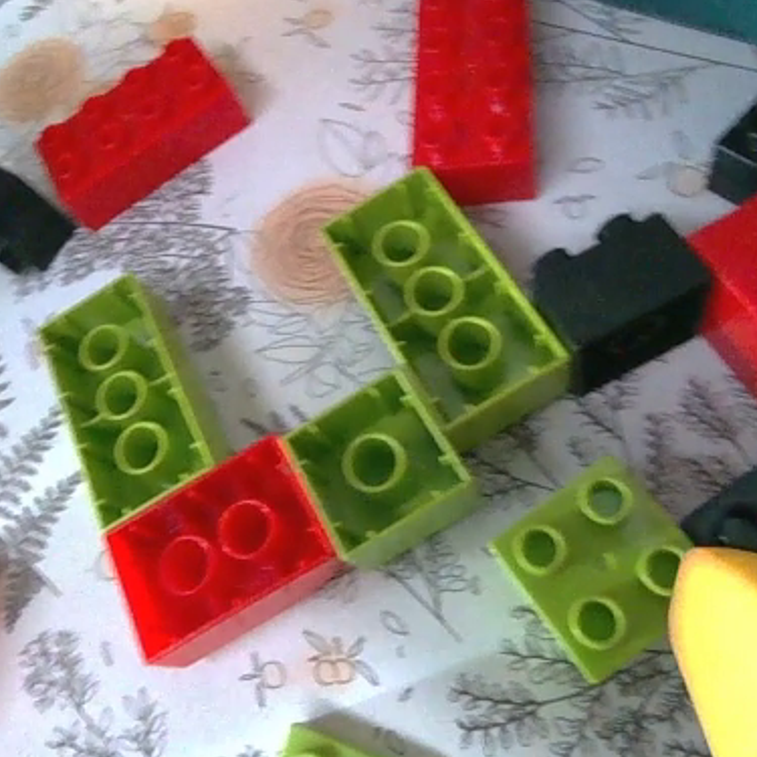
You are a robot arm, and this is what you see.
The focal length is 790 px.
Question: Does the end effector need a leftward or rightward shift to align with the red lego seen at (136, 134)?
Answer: left

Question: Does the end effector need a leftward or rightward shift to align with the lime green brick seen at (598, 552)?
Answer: right

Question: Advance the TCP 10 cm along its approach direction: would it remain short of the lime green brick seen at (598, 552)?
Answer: no

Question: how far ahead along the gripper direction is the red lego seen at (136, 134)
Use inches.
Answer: 6.8 in

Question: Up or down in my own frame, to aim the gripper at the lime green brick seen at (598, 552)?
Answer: down

